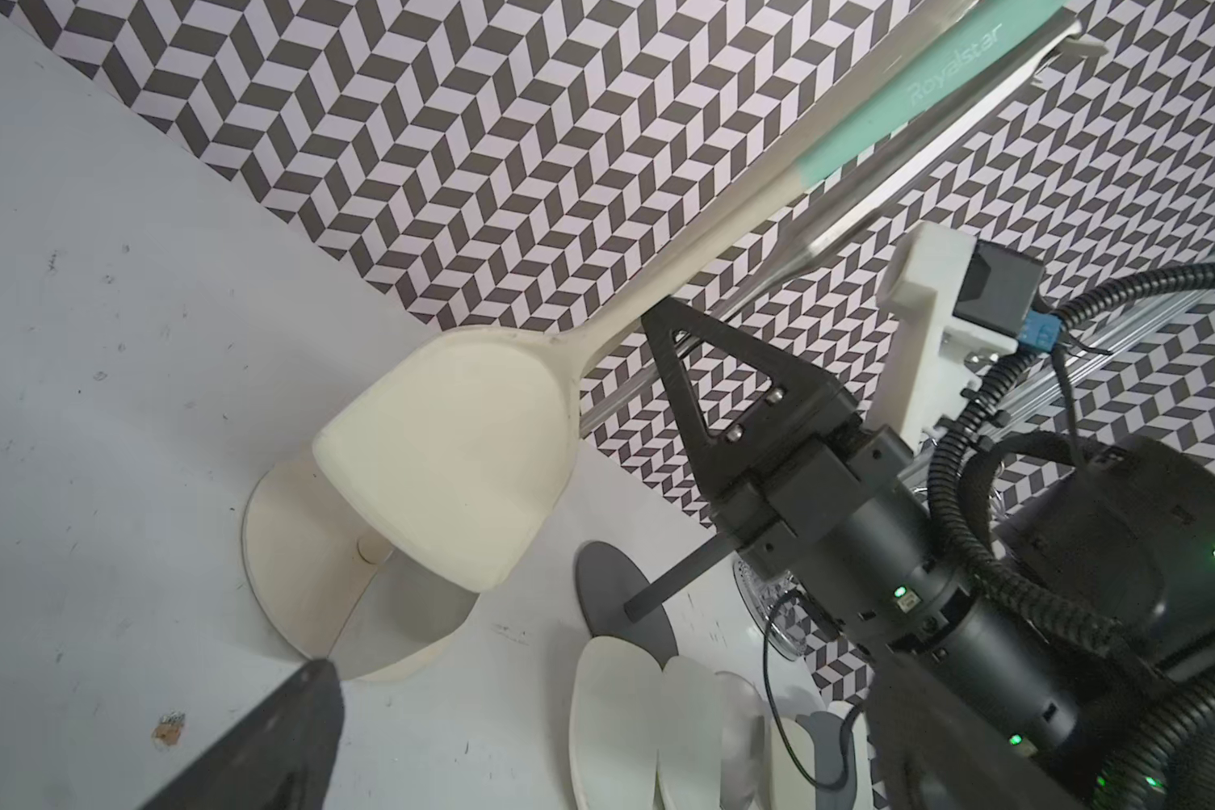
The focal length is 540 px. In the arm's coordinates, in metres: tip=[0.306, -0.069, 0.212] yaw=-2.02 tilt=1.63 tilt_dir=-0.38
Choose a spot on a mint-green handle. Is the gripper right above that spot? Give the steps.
Mint-green handle: pixel (940, 71)
Going straight down, the gripper lands: below the picture
Gap right in the picture ≈ 0.011 m
Gap up in the picture ≈ 0.131 m
Picture right, in the arm's axes = (cos(yaw), sin(yaw)) = (cos(-2.02), sin(-2.02)) = (-0.434, -0.901)
Picture up, in the arm's axes = (-sin(yaw), cos(yaw)) = (0.901, -0.434)
Move = gap right × picture right + gap up × picture up = 0.011 × (-0.434, -0.901) + 0.131 × (0.901, -0.434) = (0.113, -0.067) m
Target = tip + move = (0.306, -0.069) + (0.113, -0.067) = (0.419, -0.136) m
Length of the move = √(0.113² + (-0.067)²) = 0.131 m
Lined up (within 0.02 m)? 0.131 ≥ 0.02, so no
